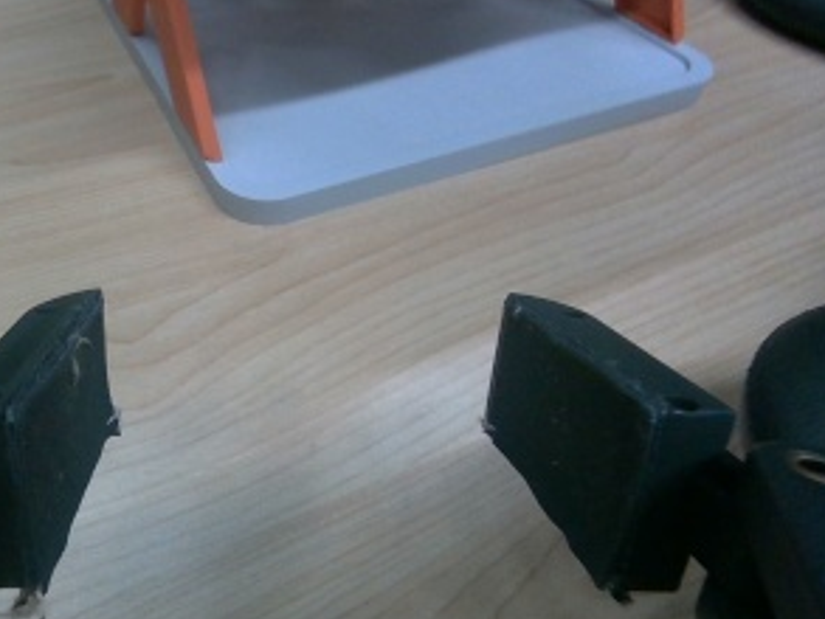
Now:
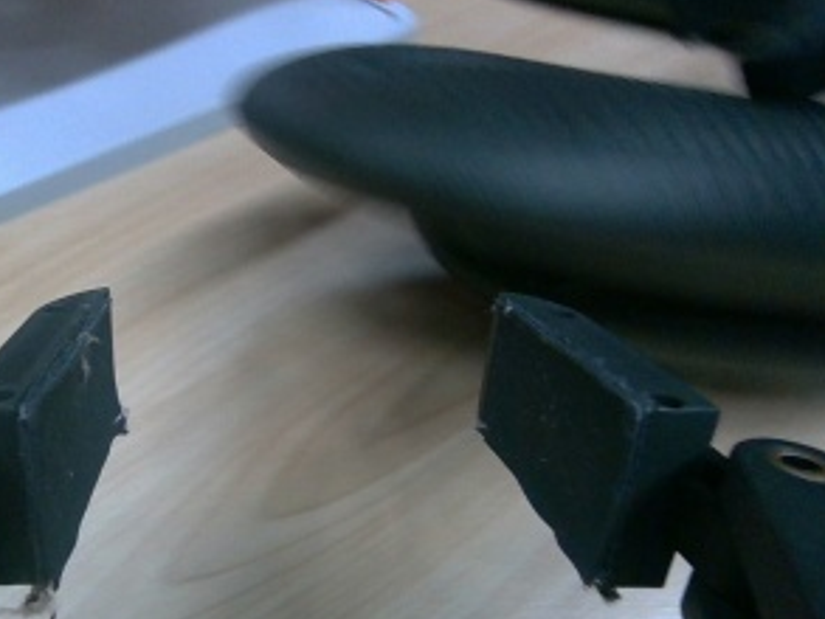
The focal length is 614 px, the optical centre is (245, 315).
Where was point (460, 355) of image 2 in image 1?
hidden
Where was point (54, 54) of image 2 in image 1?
[325, 57]
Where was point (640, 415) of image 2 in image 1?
on the gripper
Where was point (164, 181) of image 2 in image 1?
[443, 207]
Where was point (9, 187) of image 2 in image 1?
[297, 190]
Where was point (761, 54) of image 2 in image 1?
out of view
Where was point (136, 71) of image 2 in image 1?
[410, 86]
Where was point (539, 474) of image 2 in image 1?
on the gripper
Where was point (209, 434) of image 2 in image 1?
[517, 488]
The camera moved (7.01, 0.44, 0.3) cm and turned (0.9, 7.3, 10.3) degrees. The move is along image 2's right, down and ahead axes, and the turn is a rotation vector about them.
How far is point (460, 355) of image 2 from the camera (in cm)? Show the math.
In image 1: hidden, so can't triangulate
Depth by eye ≈ 18.5 cm
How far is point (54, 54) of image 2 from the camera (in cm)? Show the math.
In image 1: (325, 57)
Lens distortion: small
Corrected for the turn = (325, 57) rotated by (-0.9, -7.3, -10.3) degrees = (201, 66)
Shift in x = 201 − 54 = 147 px
Pixels from centre = 201 − 245 = -44 px
Depth = (focal length × move right − pixels from centre × move ahead) / shift = (614 × 7.01 − (-44) × 0.3) / 147 = (4304.14 − (-13.2)) / 147 = 4317.34 / 147 = 29.4 cm
